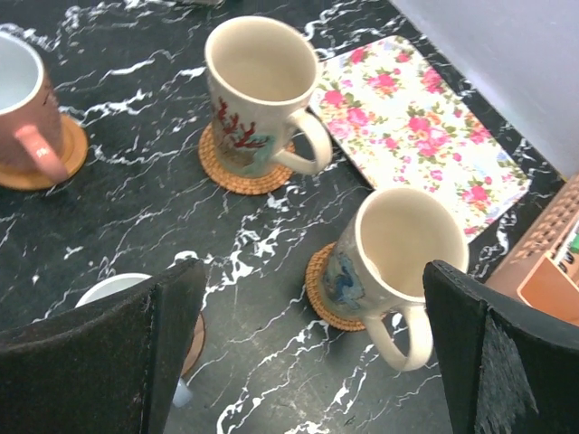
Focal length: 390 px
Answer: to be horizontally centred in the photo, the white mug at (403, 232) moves left.
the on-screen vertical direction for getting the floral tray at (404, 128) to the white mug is down
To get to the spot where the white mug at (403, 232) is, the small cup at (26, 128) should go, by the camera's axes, 29.1 cm to the right, 8.0 cm down and 4.6 cm forward.
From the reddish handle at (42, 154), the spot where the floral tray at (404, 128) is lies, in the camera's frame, 31.4 cm to the right, 7.3 cm up and 23.4 cm forward.
